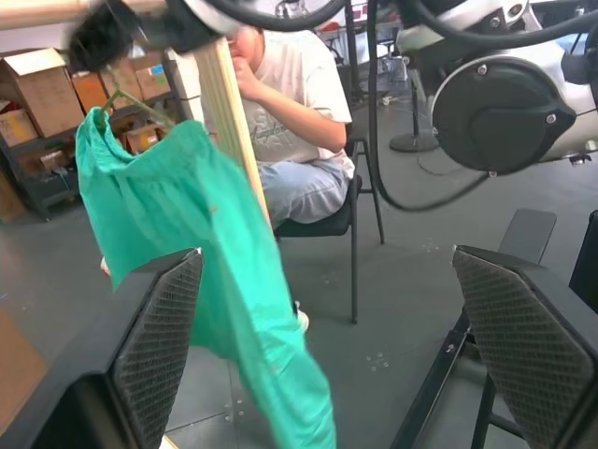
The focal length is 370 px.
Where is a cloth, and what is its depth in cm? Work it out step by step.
Pixel: (306, 192)
Edge pixels: (302, 164), (311, 222)
Size in pixels = √((311 − 302)² + (222 − 164)²) = 59 px
True size ≈ 16.9 cm
Distance = focal length × true size ÷ size in pixels = 370 × 16.9 ÷ 59 = 106.0 cm
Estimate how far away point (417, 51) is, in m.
0.232
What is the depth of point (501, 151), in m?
0.233
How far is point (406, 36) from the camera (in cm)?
23.0
